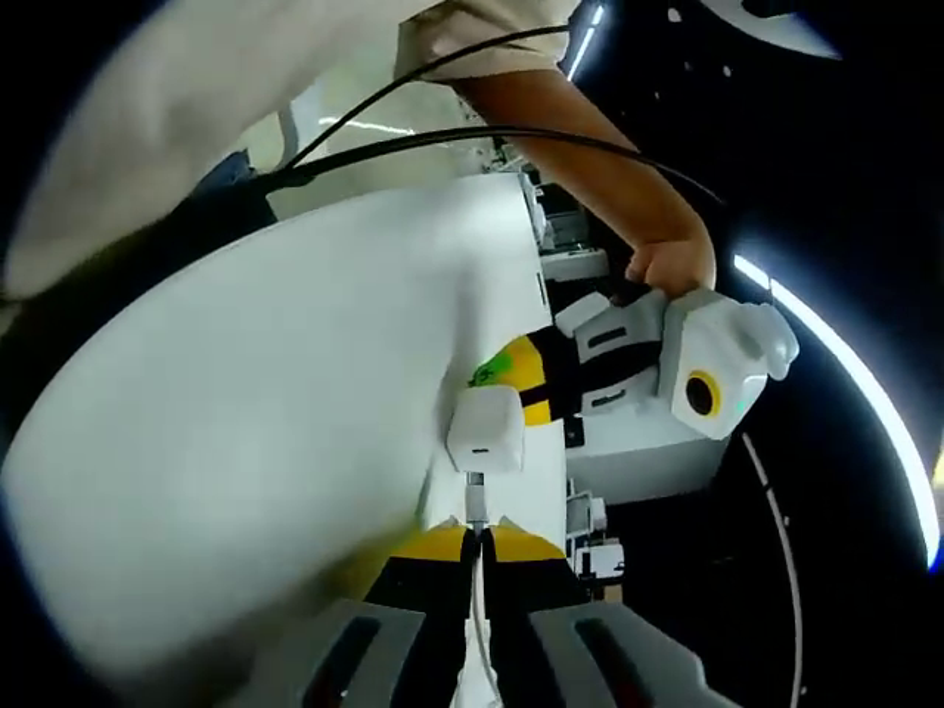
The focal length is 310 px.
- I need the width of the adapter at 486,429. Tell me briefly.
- It's about 3.7 centimeters across.
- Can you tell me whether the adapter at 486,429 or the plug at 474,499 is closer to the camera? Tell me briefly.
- The plug, by the look of it.
